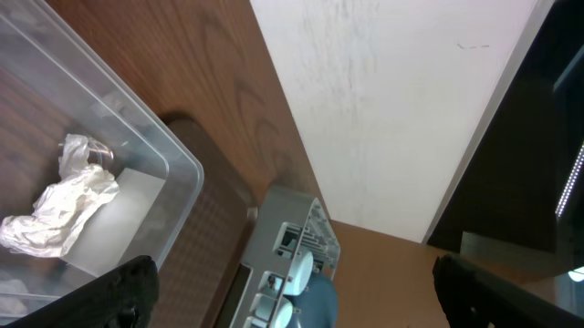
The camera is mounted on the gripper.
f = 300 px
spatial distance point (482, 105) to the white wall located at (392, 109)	14 cm
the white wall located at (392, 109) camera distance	54 cm
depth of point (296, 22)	44 cm
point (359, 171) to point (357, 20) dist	45 cm
